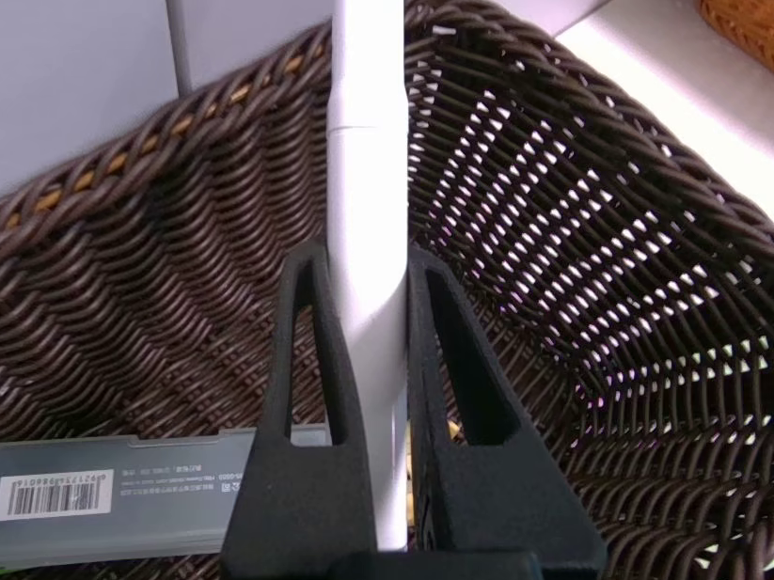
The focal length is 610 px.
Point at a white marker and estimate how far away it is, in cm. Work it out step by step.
Position in the image: (368, 173)
Edge pixels: (327, 245), (406, 245)
Span in the image = 406 - 327 = 79 px
Real span: about 2.1 cm
Depth = focal length * real span / span in the image = 610 * 2.1 / 79 = 16.2 cm
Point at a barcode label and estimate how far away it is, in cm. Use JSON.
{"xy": [96, 497], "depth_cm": 18.9}
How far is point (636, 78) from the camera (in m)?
0.360
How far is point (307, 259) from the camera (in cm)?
16.4
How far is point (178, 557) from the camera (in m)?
0.211
